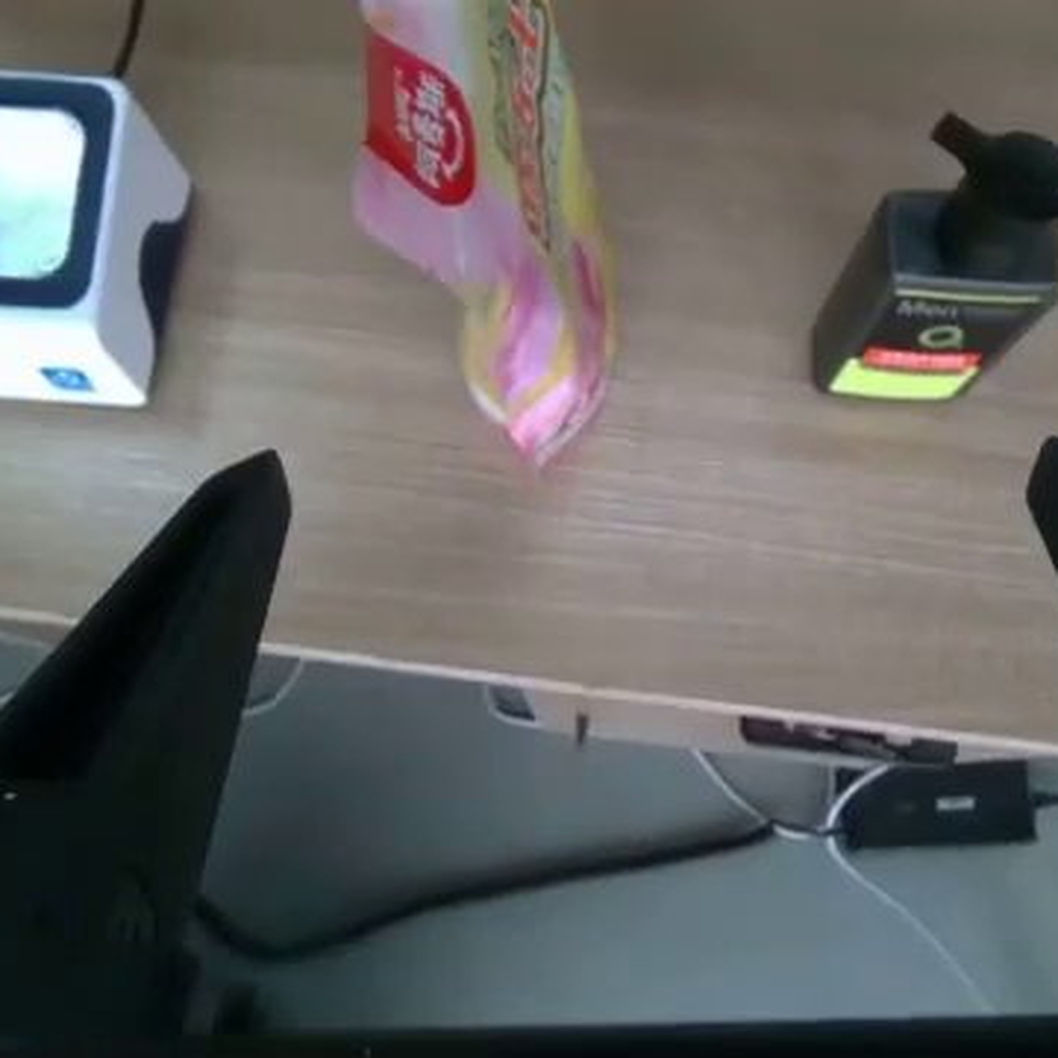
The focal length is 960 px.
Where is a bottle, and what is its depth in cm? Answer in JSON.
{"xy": [933, 280], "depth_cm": 30.9}
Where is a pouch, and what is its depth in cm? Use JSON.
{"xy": [495, 204], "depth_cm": 23.7}
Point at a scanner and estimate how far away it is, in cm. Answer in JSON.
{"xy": [13, 239], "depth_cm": 35.0}
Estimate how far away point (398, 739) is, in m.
1.082
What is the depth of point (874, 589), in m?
0.388
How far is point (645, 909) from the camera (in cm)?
106.0
